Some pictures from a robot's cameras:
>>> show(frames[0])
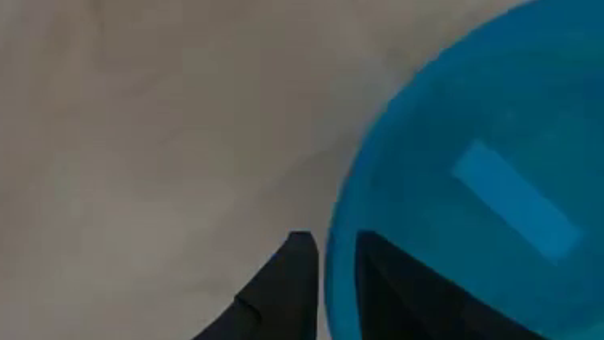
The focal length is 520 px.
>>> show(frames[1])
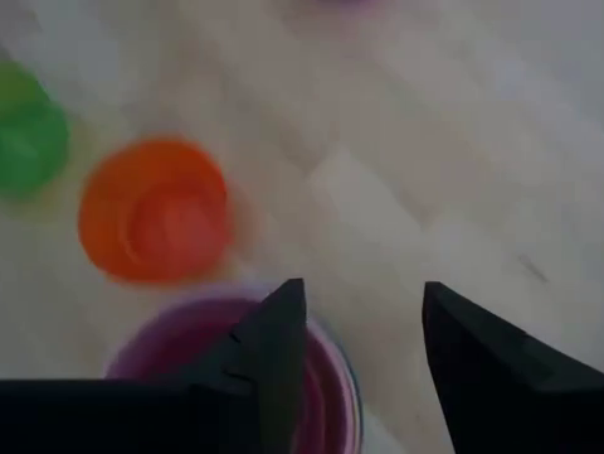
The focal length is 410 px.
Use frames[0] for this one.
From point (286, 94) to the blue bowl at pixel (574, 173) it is 0.086 metres.
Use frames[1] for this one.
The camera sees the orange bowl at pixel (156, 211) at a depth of 0.360 metres.
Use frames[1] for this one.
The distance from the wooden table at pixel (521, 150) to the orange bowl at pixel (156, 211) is 0.320 metres.
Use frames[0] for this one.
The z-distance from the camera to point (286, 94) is 0.146 metres.
